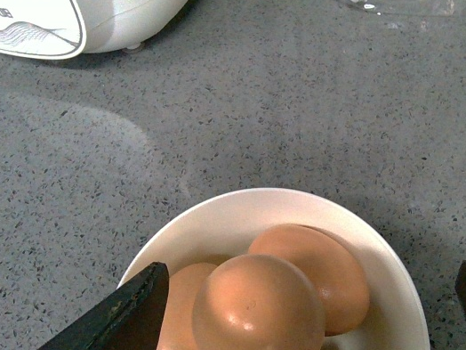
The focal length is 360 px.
Query: Next target the egg at (258, 313): what gripper-frame move gets the fingertips there (cm)?
Result: 1.3 centimeters to the left, then 0.5 centimeters down, then 1.0 centimeters back
Query: Tell me if the bowl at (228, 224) is further right than the fingers.
A: No B: Yes
Result: A
Query: Going 2.9 centimeters along the direction the fingers point: short of the bowl still?
A: No B: Yes
Result: B
